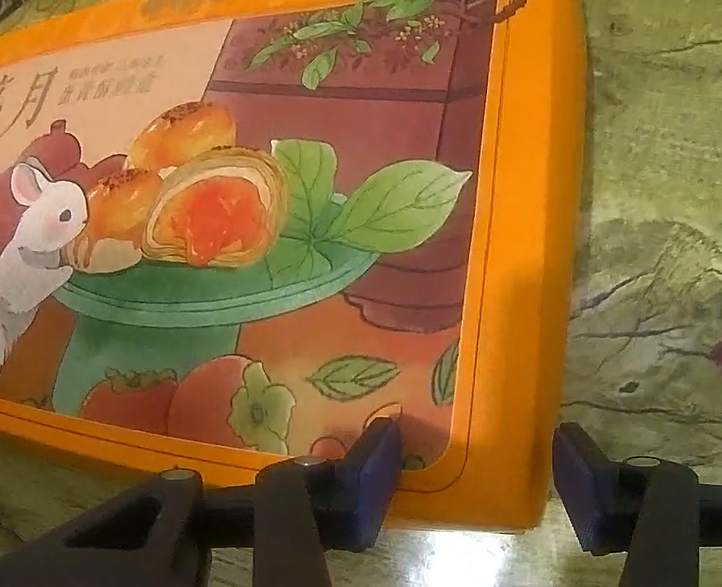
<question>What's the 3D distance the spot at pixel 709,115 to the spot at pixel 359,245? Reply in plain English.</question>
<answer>Best guess: 18.7 centimetres.</answer>
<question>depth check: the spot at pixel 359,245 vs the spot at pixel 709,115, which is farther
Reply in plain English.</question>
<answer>The spot at pixel 709,115 is farther.</answer>
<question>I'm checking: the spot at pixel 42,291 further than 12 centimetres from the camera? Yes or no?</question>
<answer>yes</answer>
